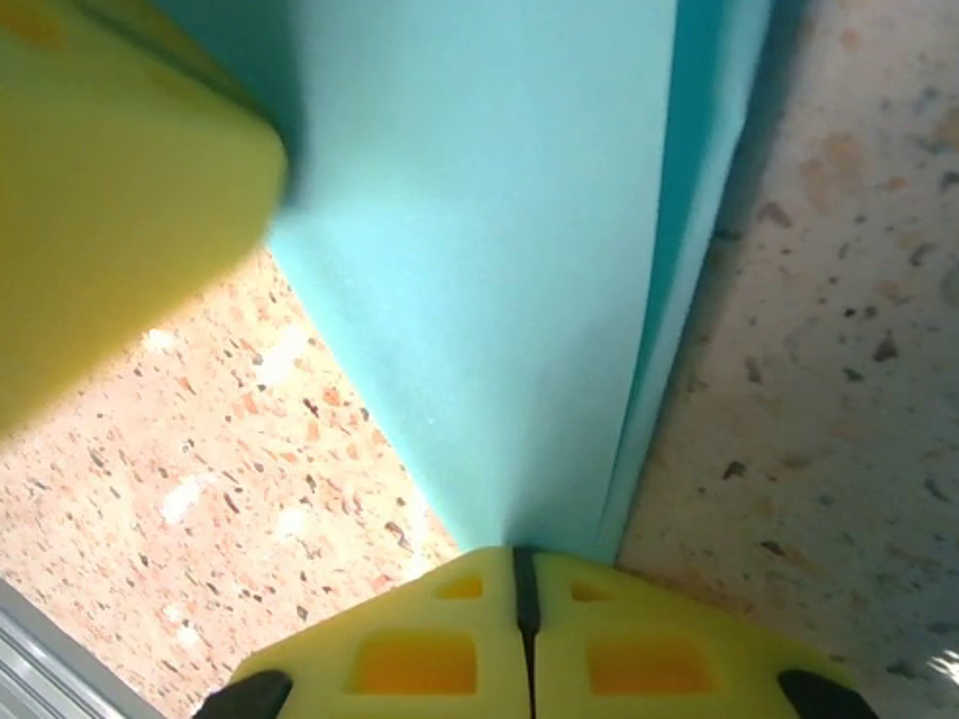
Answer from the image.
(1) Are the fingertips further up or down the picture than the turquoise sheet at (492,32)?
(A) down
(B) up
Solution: A
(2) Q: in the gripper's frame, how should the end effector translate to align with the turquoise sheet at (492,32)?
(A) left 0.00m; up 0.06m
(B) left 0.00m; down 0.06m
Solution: A
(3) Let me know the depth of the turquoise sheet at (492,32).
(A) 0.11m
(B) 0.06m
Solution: B
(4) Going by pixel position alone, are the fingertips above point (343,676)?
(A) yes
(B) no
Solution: A
